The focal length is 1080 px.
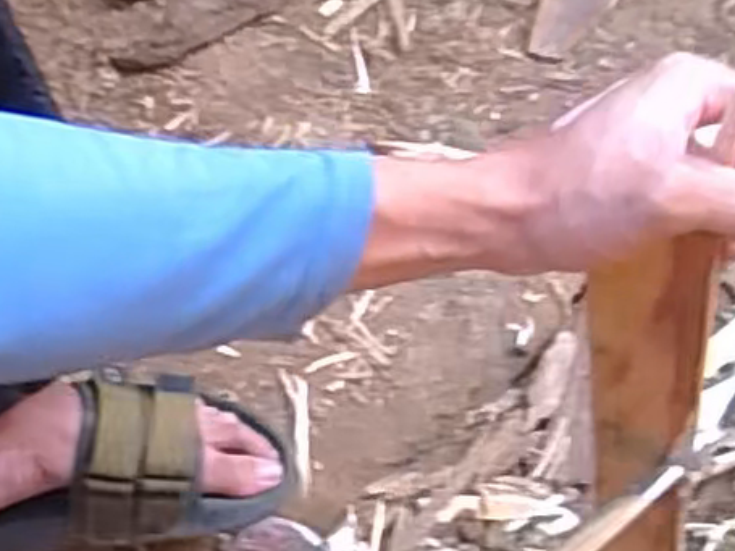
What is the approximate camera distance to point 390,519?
29.73 inches

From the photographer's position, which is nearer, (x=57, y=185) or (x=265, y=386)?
(x=57, y=185)

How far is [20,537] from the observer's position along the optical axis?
2.106 feet

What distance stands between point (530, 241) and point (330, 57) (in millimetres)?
504

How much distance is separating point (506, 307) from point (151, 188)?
1.518 ft

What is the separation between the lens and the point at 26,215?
345mm

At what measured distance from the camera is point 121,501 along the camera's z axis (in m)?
0.628

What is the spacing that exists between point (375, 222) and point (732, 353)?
546 mm

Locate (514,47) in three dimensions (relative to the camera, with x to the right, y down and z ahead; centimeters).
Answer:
(12.1, -18.7, 90.7)

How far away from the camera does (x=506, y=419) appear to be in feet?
2.586

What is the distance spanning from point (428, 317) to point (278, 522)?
7.13 inches

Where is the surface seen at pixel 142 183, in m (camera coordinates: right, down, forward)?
(-0.075, -0.031, 0.365)

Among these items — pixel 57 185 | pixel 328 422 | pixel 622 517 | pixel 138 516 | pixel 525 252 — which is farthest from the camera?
pixel 328 422

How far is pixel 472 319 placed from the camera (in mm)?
783

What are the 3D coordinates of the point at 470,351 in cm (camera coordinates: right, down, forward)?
(7.4, 5.5, 77.6)

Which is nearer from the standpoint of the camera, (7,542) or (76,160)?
(76,160)

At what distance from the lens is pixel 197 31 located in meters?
0.825

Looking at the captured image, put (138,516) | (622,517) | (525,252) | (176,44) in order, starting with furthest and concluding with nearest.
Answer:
(176,44) → (138,516) → (622,517) → (525,252)

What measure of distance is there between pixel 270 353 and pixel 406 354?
3.80 inches

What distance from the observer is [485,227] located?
0.403 meters

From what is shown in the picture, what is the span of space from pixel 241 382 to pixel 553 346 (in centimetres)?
23.1

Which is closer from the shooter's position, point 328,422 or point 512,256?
point 512,256

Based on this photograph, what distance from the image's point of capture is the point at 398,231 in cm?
40.0
